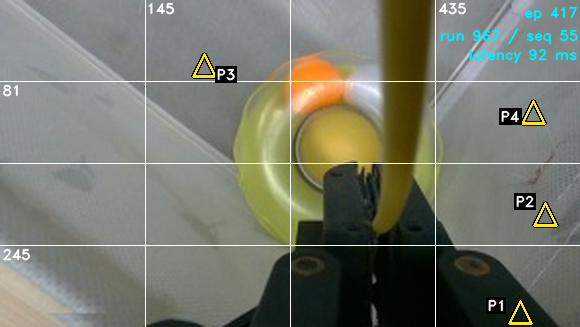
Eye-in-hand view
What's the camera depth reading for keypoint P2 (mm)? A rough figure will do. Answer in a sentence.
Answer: The distance between the camera and keypoint P2 comes out to 109 millimeters.
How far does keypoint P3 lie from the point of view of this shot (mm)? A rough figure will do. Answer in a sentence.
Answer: From where the picture was taken, keypoint P3 is about 265 millimeters away.
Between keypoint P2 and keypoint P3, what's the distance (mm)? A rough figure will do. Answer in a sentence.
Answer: Measured point to point, keypoint P2 and keypoint P3 are 210 millimeters apart.
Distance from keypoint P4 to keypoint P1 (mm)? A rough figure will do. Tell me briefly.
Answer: From keypoint P1 to keypoint P4 it is 118 millimeters.
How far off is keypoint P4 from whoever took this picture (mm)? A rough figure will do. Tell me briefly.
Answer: Keypoint P4 appears at a camera distance of 152 millimeters.
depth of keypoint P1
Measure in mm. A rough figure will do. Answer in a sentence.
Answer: From the viewpoint of this photo, keypoint P1 is 57 millimeters away.
